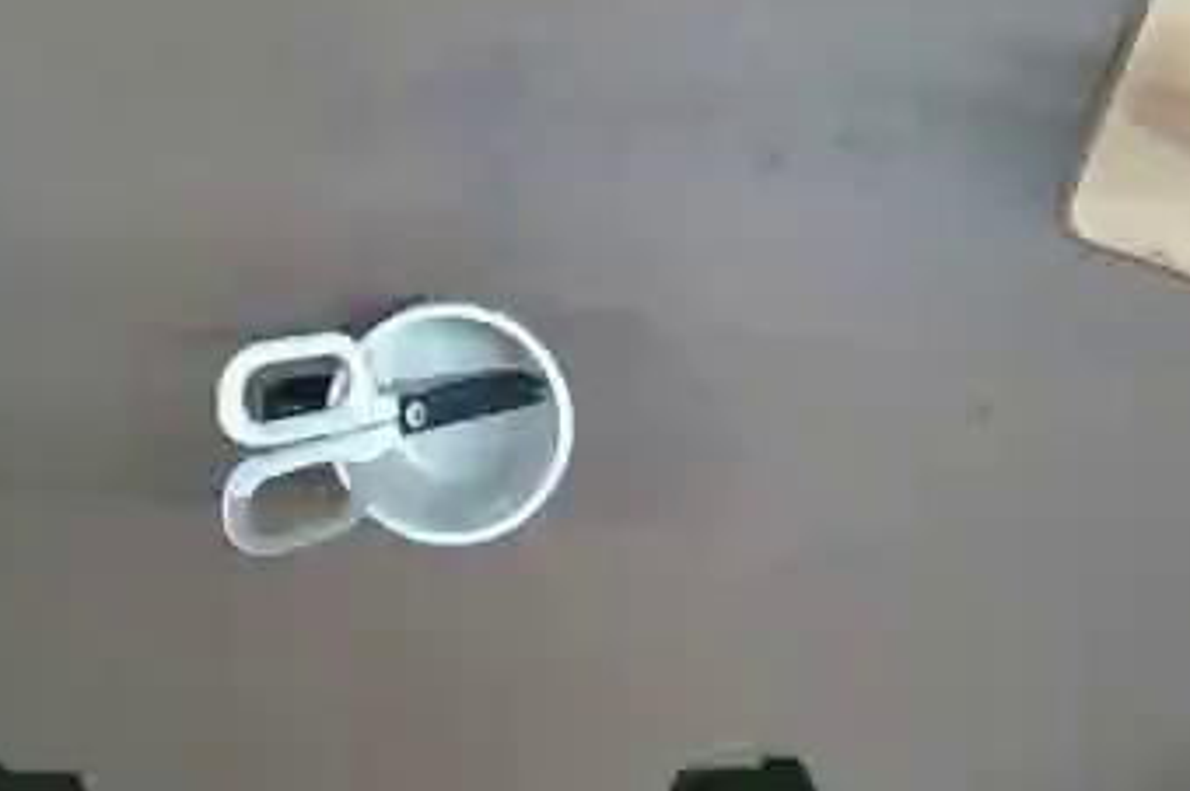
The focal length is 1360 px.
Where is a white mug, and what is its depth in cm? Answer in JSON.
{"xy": [449, 488], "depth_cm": 57.2}
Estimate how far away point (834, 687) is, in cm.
62.5
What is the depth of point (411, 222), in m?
0.601
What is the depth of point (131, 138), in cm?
60.0
